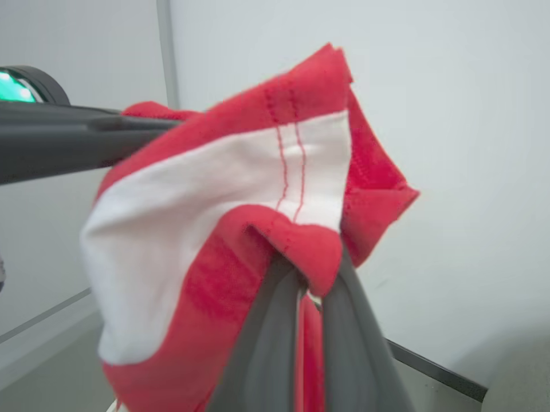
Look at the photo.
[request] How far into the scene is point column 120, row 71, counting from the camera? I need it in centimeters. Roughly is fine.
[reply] 61 cm
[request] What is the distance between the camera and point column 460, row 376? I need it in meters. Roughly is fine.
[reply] 0.52 m
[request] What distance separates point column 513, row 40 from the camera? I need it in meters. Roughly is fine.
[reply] 0.33 m
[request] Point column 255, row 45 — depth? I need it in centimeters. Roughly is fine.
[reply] 58 cm
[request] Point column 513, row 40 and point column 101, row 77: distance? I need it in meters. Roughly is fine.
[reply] 0.70 m
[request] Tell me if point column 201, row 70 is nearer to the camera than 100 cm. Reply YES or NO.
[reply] YES
